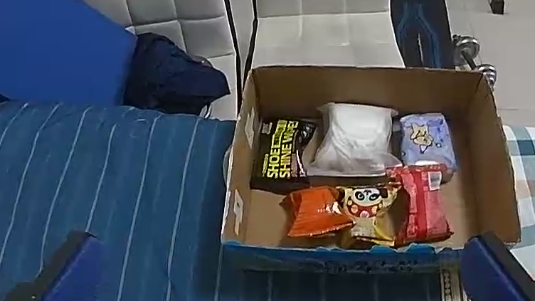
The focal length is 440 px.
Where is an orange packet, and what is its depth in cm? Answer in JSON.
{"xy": [311, 210], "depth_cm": 51.4}
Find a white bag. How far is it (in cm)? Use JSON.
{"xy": [353, 136], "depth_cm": 57.0}
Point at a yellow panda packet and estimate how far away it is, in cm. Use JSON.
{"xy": [371, 210], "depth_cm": 51.3}
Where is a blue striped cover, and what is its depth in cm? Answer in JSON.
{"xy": [136, 193], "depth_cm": 59.1}
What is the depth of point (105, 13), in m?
1.049
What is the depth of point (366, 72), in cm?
57.5
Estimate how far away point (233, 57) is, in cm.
117.0
